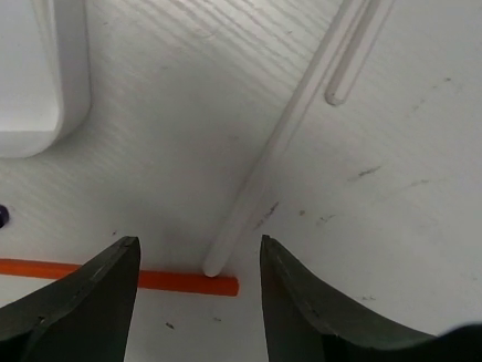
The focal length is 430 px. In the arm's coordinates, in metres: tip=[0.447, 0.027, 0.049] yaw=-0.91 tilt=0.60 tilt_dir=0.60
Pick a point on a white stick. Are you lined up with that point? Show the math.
White stick: at (283, 148)
Going straight down, the gripper lands at: (198, 215)
Gap right in the picture ≈ 0.035 m
Gap up in the picture ≈ 0.029 m
Picture right, in the arm's axes = (cos(yaw), sin(yaw)) = (cos(-0.91), sin(-0.91)) = (0.614, -0.790)
Picture up, in the arm's axes = (-sin(yaw), cos(yaw)) = (0.790, 0.614)
Move = gap right * picture right + gap up * picture up = 0.035 * (0.614, -0.790) + 0.029 * (0.790, 0.614) = (0.044, -0.010) m
Goal = tip + move = (0.447, 0.027) + (0.044, -0.010) = (0.491, 0.017) m
Distance to move = sqrt(0.044^2 + (-0.010)^2) = 0.045 m
Lined up (within 0.02 m)? 0.045 >= 0.02, so no
